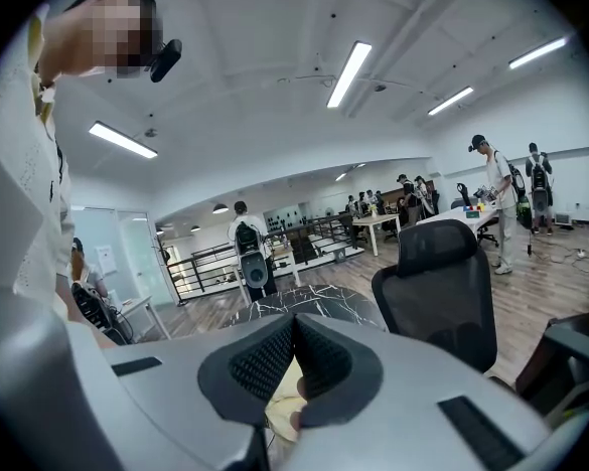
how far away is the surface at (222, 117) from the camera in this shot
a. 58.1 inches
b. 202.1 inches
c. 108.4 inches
c
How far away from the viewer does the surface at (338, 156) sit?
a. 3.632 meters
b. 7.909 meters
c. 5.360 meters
a
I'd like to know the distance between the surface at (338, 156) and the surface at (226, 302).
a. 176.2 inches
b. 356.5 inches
a
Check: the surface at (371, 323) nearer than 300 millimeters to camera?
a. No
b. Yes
a
